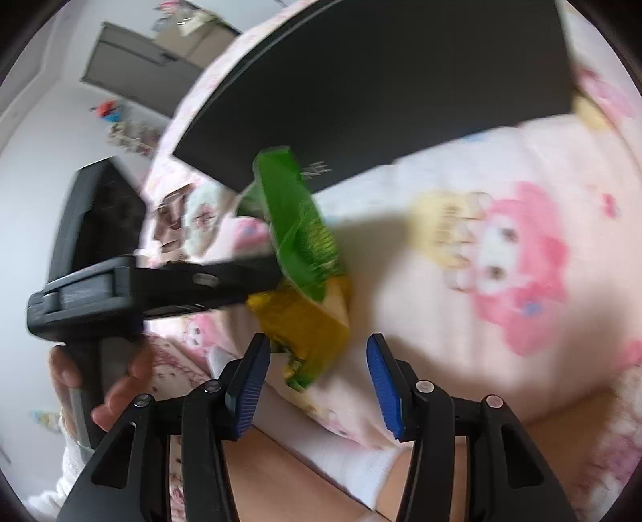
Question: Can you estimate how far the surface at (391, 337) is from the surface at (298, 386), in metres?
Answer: 0.061m

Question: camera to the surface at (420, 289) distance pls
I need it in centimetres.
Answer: Roughly 11.9cm from the viewpoint.

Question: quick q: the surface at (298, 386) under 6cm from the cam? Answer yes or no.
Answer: No

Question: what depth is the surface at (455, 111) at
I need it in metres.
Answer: The depth is 0.105m.

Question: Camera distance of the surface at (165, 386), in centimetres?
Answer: It's roughly 18.5cm from the lens.

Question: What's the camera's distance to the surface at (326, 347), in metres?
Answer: Close to 0.136m.

